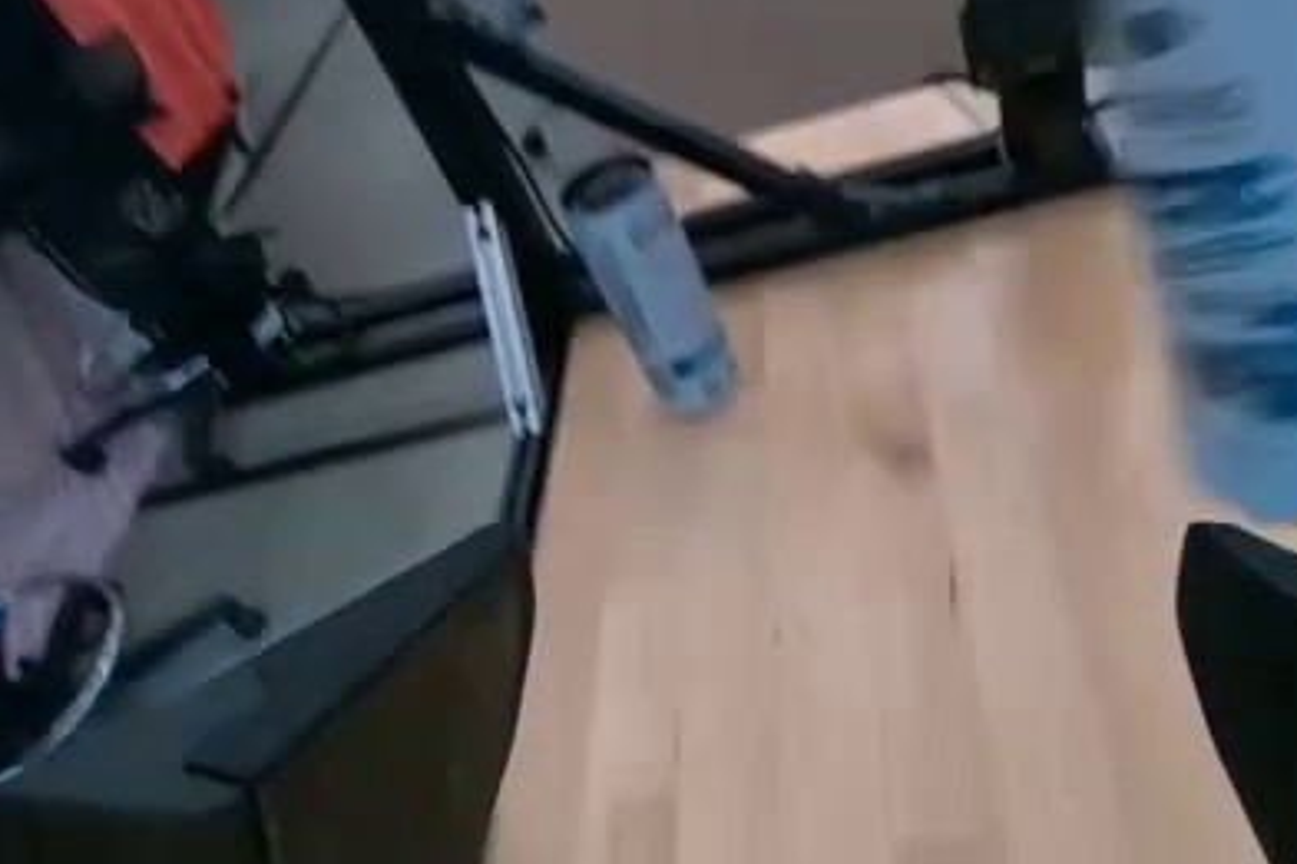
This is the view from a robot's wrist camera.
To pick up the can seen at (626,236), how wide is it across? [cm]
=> 5.5 centimeters
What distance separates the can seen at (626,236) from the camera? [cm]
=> Close to 57.1 centimeters.
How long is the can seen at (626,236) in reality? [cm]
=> Somewhere around 16.3 centimeters.
